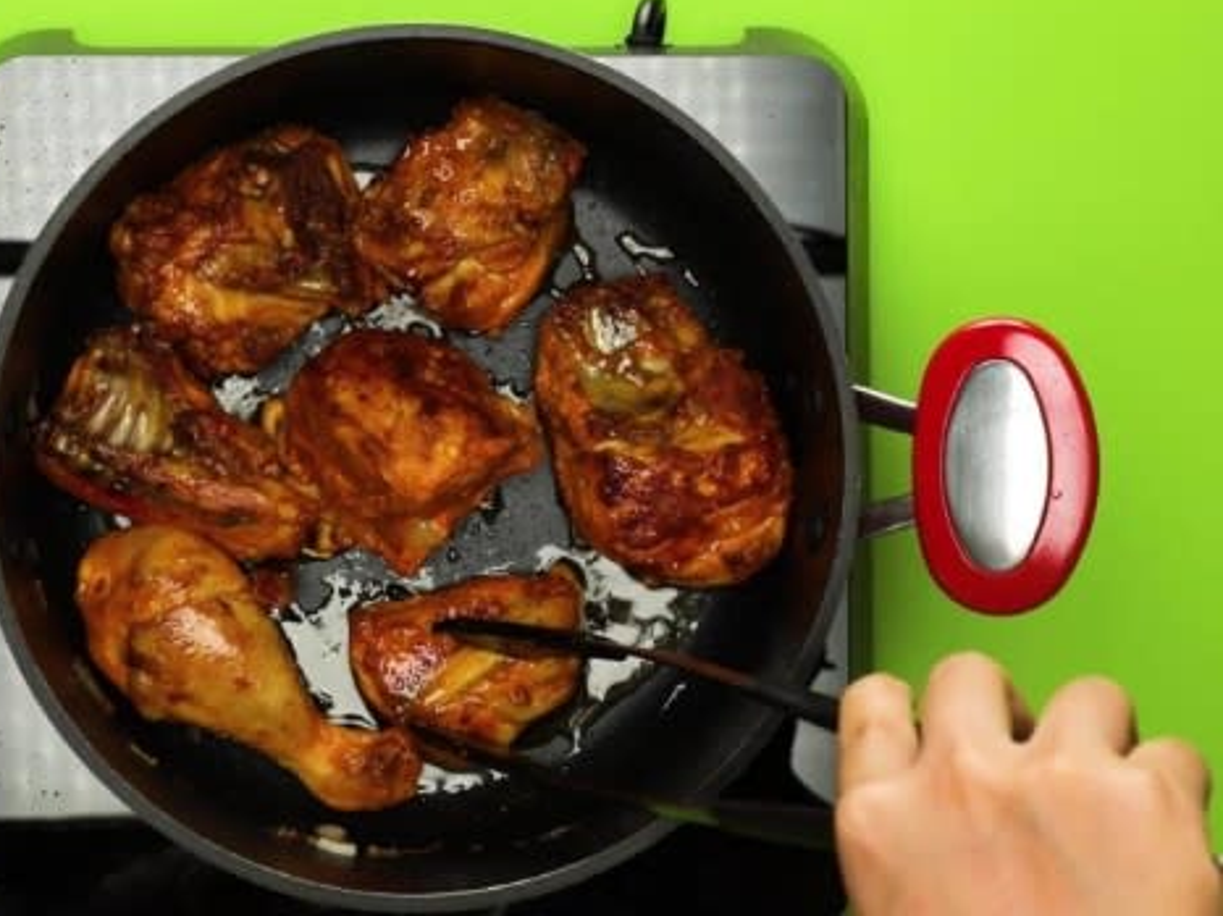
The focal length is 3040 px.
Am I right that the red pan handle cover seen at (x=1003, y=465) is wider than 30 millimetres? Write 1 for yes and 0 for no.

1

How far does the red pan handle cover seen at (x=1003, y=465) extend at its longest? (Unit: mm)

91 millimetres

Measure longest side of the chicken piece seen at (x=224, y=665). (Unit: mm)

134 millimetres

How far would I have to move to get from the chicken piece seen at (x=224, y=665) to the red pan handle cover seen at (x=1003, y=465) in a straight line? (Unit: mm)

263 millimetres

